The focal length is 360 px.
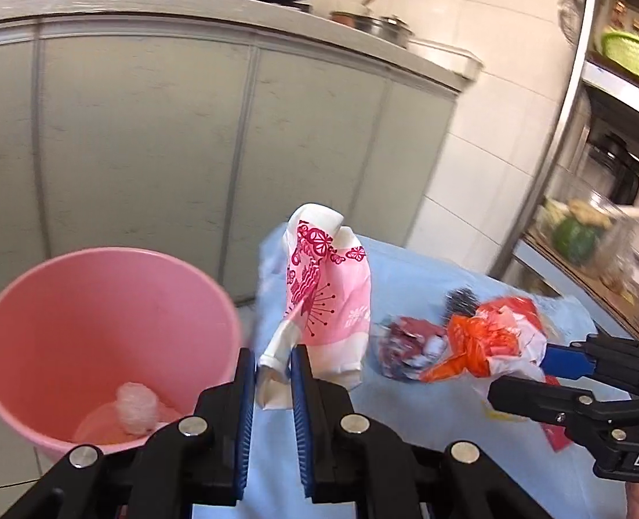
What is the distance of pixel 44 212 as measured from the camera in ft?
1.613

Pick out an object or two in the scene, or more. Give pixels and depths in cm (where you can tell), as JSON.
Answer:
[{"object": "pink bin", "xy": [102, 339], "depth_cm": 34.4}, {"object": "pink-and-white paper bag", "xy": [326, 304], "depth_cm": 14.8}, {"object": "metal shelf rack", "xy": [566, 106]}, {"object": "white wad", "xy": [138, 406], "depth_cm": 36.1}]

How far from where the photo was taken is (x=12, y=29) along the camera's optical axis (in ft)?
0.957

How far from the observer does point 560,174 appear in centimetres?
58.2

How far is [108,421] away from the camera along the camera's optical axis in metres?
0.354

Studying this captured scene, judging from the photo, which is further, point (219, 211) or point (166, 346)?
point (219, 211)

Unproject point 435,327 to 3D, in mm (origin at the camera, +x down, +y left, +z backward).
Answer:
(58, -103, -297)

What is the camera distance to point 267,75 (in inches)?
25.08

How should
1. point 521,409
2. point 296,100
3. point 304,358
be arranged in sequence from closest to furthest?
point 304,358 → point 521,409 → point 296,100

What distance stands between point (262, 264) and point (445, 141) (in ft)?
3.168

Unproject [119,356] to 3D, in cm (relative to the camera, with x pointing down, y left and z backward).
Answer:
(11.7, 23.7, -36.9)

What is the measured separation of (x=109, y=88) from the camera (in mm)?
460

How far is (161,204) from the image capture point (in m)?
0.650

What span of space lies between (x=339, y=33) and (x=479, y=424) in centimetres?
74.4

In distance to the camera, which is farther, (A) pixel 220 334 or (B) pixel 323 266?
(A) pixel 220 334

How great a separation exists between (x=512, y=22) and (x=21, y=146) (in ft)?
4.323

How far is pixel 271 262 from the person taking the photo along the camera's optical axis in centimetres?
43.5

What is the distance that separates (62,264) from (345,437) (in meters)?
0.327
